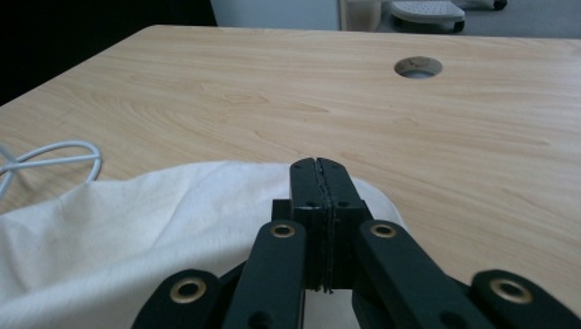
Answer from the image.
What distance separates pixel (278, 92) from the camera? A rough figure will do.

34 cm.

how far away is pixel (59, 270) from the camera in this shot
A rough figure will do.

21 cm.

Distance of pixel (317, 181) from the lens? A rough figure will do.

10 cm.

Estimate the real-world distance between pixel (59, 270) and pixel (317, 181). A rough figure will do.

21 cm.

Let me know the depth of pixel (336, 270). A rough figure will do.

8 cm.

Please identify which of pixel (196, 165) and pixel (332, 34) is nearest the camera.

Pixel (196, 165).

